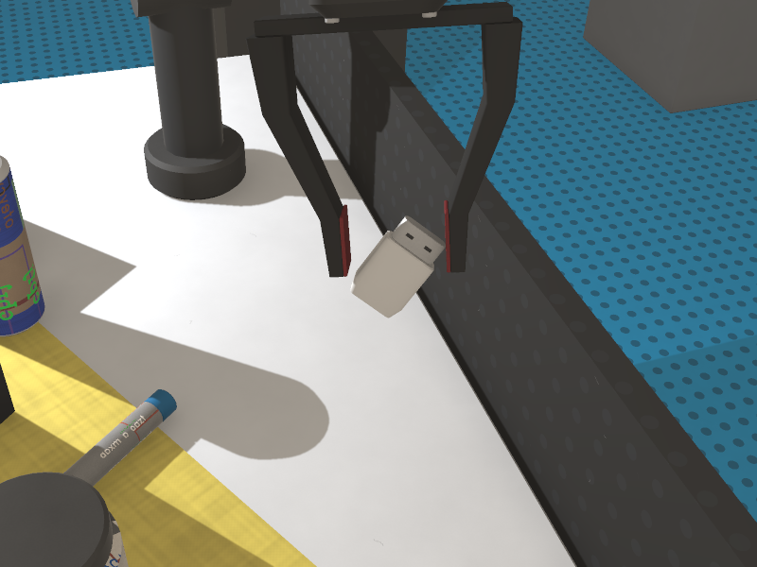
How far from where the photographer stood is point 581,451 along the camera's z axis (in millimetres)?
546

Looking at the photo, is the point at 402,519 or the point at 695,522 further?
the point at 402,519

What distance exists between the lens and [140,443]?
2.028 feet

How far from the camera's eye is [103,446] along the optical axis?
0.592 m

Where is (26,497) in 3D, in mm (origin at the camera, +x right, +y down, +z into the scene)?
(-160, 97, 425)

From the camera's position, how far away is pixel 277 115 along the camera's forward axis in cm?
34.9

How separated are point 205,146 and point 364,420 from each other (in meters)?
0.316

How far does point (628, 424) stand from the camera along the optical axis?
0.488 meters

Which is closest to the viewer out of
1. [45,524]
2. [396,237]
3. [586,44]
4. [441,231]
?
[396,237]

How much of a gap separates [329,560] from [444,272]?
244mm

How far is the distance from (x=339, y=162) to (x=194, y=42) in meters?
0.192

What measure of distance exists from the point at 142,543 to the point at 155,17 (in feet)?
1.371

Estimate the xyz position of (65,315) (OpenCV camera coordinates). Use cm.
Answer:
(-23.9, 2.4, 71.4)

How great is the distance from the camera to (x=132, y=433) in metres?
0.604

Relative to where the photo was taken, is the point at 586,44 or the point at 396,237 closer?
the point at 396,237

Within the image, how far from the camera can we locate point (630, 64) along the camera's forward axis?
283.6cm

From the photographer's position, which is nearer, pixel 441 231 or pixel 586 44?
pixel 441 231

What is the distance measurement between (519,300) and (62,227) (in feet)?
1.377

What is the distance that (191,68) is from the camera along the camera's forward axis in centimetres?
77.4

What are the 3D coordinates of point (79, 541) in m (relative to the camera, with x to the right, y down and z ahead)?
(-0.131, 0.113, 0.408)

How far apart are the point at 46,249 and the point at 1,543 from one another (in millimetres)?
410

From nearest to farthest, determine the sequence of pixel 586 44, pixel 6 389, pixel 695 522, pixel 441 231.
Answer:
pixel 695 522 → pixel 6 389 → pixel 441 231 → pixel 586 44

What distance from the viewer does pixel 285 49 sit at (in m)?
0.344
